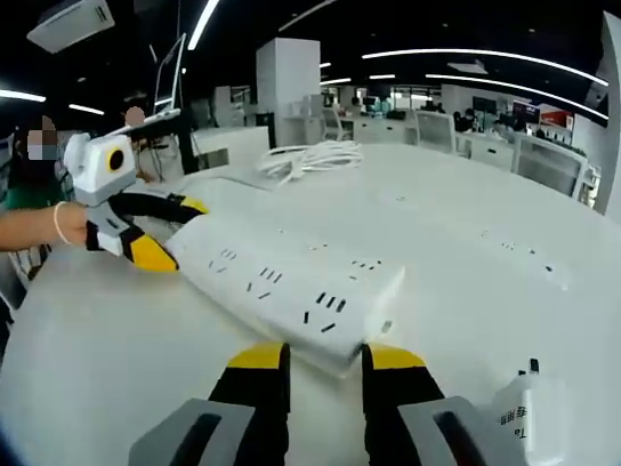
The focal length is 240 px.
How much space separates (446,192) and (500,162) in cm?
175.2

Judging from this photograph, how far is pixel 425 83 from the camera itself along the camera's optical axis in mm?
4169

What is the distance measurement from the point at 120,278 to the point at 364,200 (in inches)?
12.73

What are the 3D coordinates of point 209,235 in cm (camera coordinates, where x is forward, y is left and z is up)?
(20.9, 9.3, -0.2)

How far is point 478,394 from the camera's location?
86 mm

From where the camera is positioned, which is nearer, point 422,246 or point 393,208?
point 422,246

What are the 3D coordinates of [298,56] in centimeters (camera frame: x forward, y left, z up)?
(370.7, 28.9, 335.1)

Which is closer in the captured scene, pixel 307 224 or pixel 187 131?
pixel 307 224

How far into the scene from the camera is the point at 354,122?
277.0cm

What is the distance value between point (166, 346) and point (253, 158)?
6.941ft

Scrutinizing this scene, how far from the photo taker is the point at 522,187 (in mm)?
412

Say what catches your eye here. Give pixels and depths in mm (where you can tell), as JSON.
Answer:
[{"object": "white charger", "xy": [527, 419]}, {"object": "power strip", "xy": [288, 282], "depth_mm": 146}]

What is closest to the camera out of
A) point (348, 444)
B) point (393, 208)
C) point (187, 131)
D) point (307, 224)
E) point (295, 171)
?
point (348, 444)

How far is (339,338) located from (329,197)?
0.26 meters

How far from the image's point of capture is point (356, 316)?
0.12 m

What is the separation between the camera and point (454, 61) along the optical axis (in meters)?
3.51

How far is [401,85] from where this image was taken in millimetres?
4386

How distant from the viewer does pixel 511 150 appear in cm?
138.7
